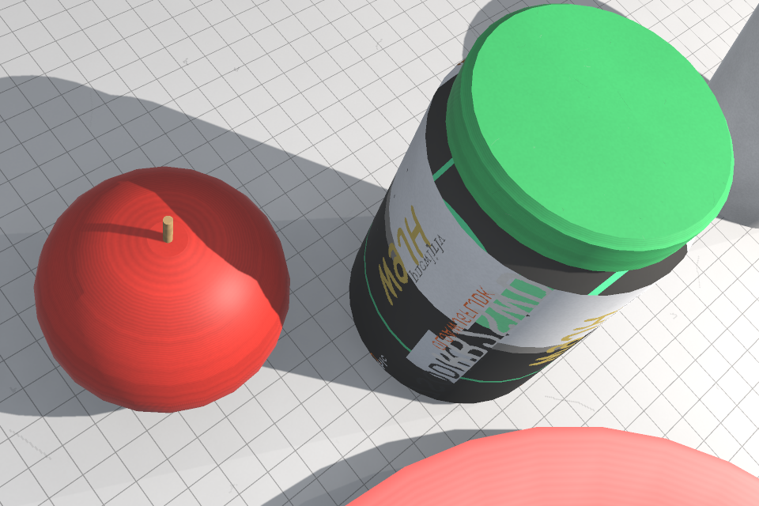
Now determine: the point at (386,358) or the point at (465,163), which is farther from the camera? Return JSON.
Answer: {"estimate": "point at (386,358)"}
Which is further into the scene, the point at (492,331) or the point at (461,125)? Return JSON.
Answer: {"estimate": "point at (492,331)"}
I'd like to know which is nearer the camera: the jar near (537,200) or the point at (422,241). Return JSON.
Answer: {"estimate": "jar near (537,200)"}
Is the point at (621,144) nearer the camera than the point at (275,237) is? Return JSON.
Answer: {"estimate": true}
